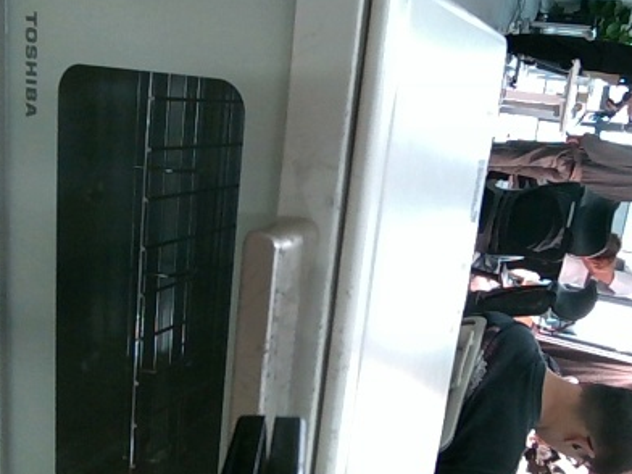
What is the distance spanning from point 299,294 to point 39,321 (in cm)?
14.2

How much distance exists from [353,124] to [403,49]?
0.03 m

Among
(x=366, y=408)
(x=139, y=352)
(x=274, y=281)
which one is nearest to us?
(x=274, y=281)

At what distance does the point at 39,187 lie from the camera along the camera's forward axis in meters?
0.26

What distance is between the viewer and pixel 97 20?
23.0 cm

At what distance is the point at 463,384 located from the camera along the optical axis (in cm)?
146.9

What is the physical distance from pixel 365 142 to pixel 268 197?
0.04m

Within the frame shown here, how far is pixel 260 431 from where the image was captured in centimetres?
13.9

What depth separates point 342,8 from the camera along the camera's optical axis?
18.3 centimetres

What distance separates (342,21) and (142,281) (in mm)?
133

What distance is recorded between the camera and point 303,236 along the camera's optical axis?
0.19m

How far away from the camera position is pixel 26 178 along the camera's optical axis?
0.860 feet

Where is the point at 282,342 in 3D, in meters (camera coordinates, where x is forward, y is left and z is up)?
(0.193, 0.010, -0.033)

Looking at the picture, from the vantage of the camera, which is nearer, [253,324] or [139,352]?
[253,324]

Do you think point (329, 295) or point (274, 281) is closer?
point (274, 281)

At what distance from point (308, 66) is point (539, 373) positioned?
57.56 inches

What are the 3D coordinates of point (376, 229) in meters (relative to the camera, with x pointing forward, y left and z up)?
(0.205, -0.020, 0.002)

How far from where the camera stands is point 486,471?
1.43 meters

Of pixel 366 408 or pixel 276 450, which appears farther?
pixel 366 408

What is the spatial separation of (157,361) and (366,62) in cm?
15.3

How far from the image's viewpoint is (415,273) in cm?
26.3

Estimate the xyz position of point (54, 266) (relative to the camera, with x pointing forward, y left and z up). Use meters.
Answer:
(0.266, 0.112, -0.013)

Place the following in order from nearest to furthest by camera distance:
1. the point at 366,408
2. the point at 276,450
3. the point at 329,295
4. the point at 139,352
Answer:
1. the point at 276,450
2. the point at 329,295
3. the point at 366,408
4. the point at 139,352
